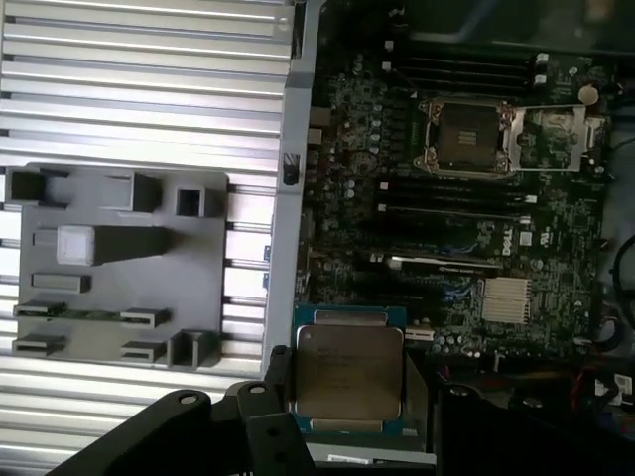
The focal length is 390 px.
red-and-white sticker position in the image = Not in frame
the point at x=113, y=291 distance from lens = 41 cm
the point at x=356, y=407 depth value = 16 cm
cpu visible = Yes
